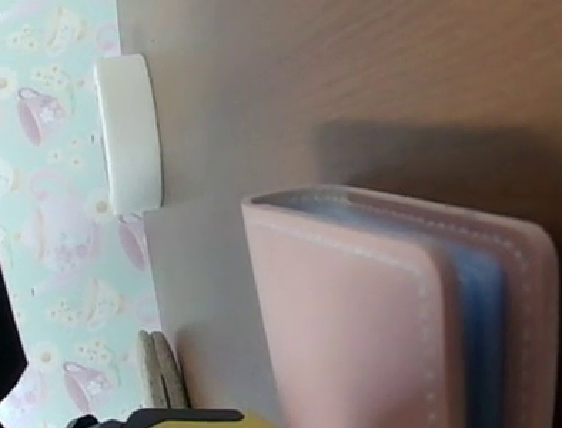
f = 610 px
**Question:** Quick check: how far is the bluish pockets at column 481, row 385 from pixel column 481, row 263 in centimetres?
**Answer:** 1.5 centimeters

**Question:** I need the actual distance from pixel column 86, row 179 to pixel column 395, row 17, not the on-screen one. Report lengths in centimetres.
**Answer:** 60.1 centimeters

**Question:** dist pixel column 29, row 159 to pixel column 201, row 111 in centimetres?
**Answer:** 44.4 centimeters

**Question:** What is the distance between the camera and the bluish pockets at column 481, row 385 in centimetres?
**Answer:** 6.5 centimeters

**Question:** I need the actual distance from pixel column 454, row 161 to pixel column 203, row 404, not the on-screen one. Report lengths in centimetres.
**Answer:** 38.2 centimeters

**Question:** Pixel column 203, row 404 or pixel column 86, row 179, which one's closer?
**Answer:** Pixel column 203, row 404

